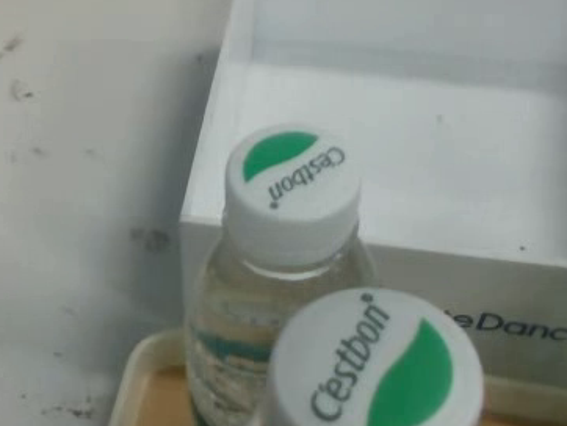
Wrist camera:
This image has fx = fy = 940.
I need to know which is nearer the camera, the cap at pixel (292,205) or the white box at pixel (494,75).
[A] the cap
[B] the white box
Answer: [A]
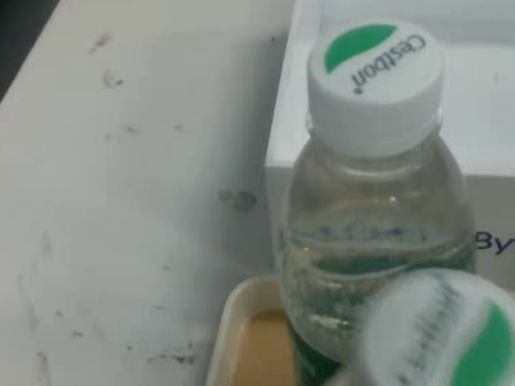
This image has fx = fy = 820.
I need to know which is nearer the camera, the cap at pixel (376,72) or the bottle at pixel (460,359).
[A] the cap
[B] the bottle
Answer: [B]
